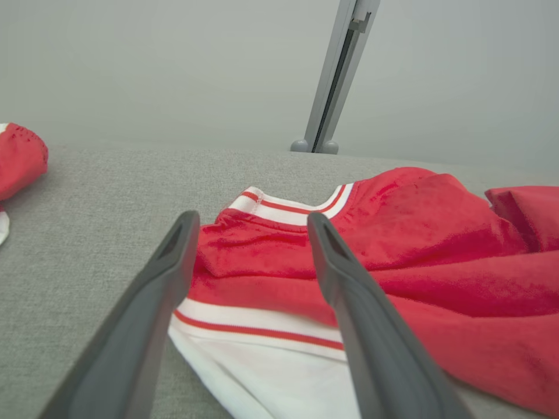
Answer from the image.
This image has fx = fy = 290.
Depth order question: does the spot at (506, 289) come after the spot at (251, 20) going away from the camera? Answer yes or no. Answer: No
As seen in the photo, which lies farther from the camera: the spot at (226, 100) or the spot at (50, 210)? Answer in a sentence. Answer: It's the spot at (226, 100).
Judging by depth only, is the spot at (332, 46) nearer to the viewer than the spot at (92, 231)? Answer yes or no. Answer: No
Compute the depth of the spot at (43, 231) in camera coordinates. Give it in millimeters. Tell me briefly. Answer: Estimated at 189 mm.
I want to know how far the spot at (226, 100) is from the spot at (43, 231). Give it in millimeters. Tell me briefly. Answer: About 452 mm, straight-line.
